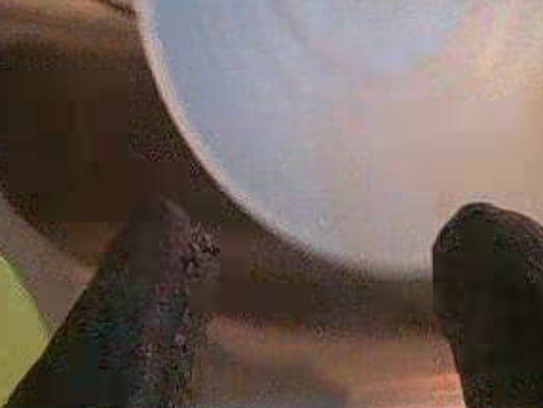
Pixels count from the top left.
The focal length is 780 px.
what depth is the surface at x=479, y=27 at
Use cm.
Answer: 24.0cm
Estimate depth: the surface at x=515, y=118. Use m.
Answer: 0.236m
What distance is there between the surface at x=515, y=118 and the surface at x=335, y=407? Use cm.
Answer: 10.3cm
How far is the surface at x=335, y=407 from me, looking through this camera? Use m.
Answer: 0.226m
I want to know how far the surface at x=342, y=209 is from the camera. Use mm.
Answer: 214mm
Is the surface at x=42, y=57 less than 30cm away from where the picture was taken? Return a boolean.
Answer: False
